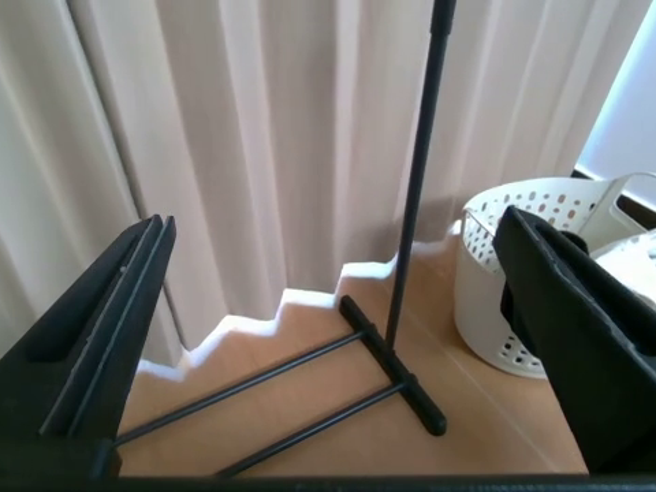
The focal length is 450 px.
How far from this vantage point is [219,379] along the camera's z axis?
1045 mm

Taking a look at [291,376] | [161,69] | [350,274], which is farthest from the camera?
[350,274]

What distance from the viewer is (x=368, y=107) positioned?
38.22 inches

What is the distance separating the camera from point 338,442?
938 millimetres

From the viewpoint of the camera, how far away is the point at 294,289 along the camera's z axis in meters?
1.225

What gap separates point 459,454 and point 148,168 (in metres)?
0.823

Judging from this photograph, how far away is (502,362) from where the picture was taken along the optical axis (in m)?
1.050

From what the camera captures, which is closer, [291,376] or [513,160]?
[291,376]

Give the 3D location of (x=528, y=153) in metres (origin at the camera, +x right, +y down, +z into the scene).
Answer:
(0.606, -0.281, 1.390)

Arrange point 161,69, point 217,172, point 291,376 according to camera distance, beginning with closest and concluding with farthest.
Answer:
point 161,69
point 217,172
point 291,376

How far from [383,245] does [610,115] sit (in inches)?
33.50

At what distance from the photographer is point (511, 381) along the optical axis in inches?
41.55

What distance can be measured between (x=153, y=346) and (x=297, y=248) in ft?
1.341

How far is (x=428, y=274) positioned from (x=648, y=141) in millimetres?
766

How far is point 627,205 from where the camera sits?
4.812ft

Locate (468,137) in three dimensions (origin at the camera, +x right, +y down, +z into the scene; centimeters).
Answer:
(35.3, -27.7, 115.4)

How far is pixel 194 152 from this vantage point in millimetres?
815

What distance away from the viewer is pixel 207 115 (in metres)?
0.769

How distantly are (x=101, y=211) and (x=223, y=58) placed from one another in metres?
0.329

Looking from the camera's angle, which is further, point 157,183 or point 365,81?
point 365,81

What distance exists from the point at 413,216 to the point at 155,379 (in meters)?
0.719

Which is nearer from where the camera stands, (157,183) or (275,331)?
(157,183)

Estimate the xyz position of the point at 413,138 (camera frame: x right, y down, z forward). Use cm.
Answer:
(19.8, -25.2, 106.0)
